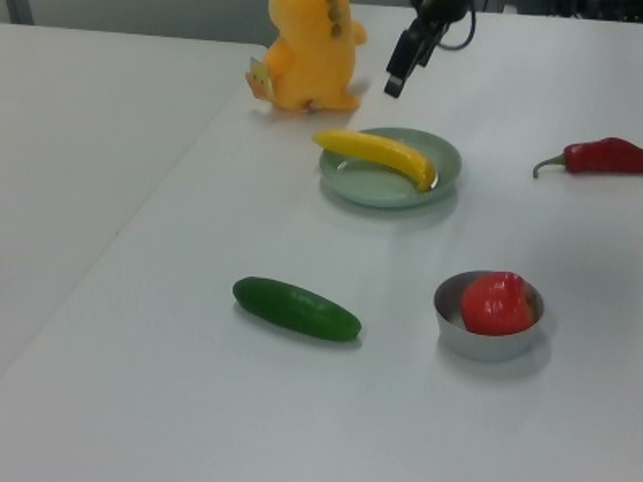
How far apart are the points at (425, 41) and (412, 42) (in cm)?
3.9
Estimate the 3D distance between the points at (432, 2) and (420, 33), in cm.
4.0
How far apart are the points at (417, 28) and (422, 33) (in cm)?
0.8
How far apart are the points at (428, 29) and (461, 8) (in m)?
0.046
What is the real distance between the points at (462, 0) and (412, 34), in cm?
7.1
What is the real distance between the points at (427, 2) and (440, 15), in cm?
2.2
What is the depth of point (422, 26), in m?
1.218
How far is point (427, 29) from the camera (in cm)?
121.7
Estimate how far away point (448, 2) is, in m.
1.186
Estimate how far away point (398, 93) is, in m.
1.279
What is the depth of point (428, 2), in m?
1.195
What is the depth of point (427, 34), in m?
1.221
